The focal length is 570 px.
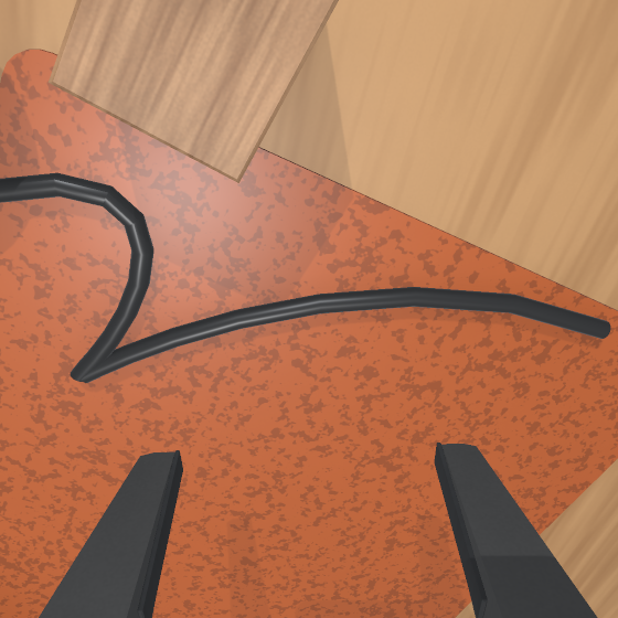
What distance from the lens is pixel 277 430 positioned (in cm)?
22.1

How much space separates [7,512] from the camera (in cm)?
23.4

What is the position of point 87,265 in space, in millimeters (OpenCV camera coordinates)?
(-69, -14, 178)

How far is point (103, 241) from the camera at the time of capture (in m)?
0.175

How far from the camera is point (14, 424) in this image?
210mm

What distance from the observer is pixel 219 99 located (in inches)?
4.58

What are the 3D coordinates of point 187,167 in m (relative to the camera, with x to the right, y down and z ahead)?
(-0.035, -0.041, 0.165)

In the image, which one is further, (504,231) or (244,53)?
(504,231)

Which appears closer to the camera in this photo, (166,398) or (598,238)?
(598,238)

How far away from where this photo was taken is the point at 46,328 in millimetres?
189

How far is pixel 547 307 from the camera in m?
0.194

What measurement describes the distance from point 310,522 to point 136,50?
0.204m

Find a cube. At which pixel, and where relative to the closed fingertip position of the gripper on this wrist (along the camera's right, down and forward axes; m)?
(191, 68), offset (-0.023, -0.084, -0.029)

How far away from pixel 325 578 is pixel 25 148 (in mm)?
225

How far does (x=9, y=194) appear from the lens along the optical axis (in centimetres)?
15.8

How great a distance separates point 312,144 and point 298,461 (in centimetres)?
12.8

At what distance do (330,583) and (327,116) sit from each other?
21.9 cm

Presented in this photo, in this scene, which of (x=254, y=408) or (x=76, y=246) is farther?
(x=254, y=408)
